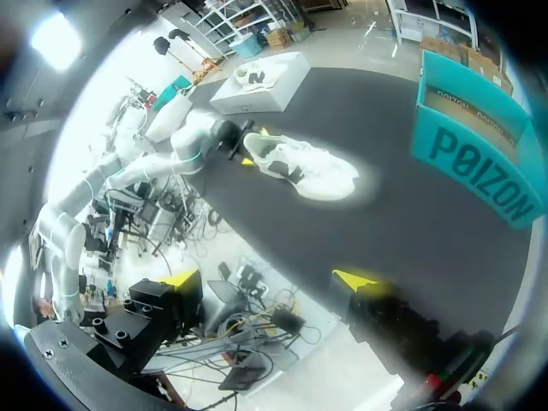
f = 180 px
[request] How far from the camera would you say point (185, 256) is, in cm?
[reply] ~179.2 cm
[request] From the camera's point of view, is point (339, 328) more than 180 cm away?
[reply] No
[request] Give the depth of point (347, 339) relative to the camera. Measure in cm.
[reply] ~77.3 cm
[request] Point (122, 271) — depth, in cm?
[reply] ~306.7 cm
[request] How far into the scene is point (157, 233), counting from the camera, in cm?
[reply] ~184.3 cm
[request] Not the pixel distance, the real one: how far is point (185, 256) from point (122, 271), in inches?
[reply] ~120.3 in
